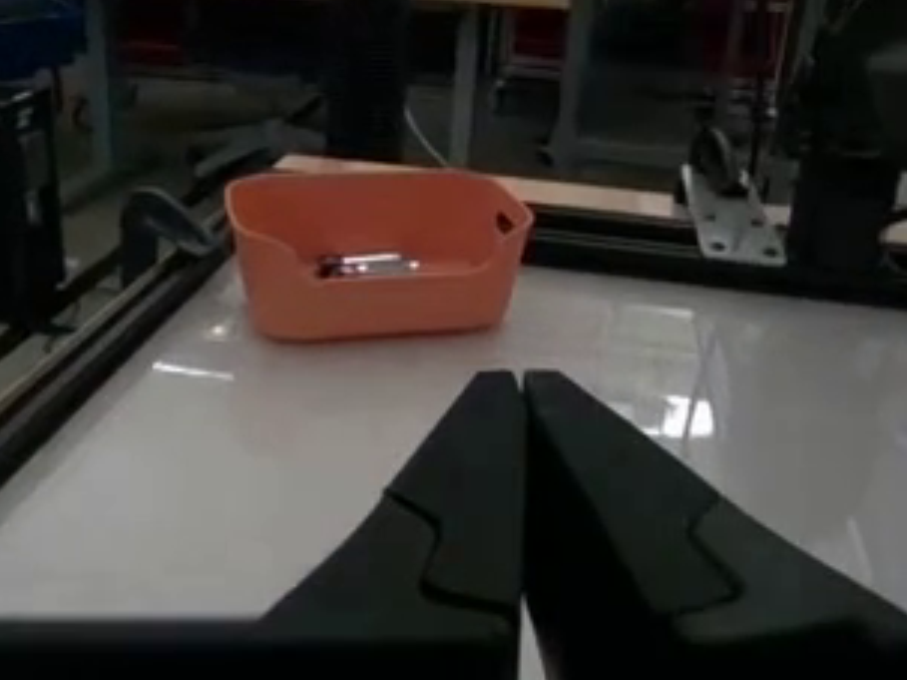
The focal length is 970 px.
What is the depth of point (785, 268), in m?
0.577
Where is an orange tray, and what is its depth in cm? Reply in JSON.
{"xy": [447, 220], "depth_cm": 56.9}
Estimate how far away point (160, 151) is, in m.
3.557
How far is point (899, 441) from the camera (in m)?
0.432
